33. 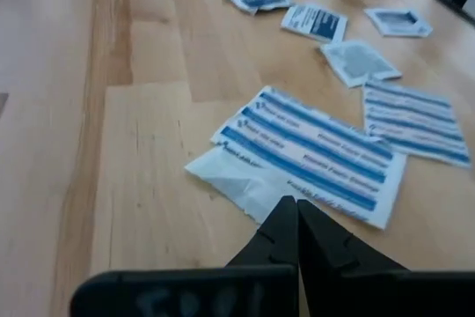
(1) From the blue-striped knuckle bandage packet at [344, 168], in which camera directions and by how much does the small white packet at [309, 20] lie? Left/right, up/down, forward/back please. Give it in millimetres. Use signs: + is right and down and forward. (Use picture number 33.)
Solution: (-5, -118, 93)
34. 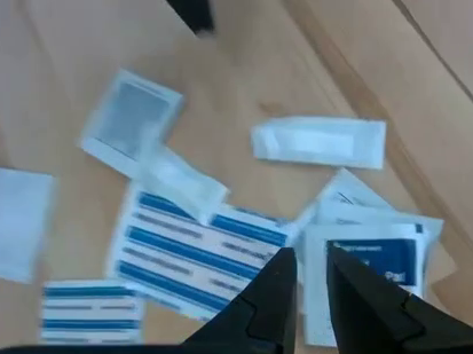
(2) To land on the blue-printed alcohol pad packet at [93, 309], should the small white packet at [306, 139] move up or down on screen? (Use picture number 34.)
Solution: down
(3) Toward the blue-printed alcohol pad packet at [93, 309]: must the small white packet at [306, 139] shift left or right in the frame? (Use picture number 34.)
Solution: left
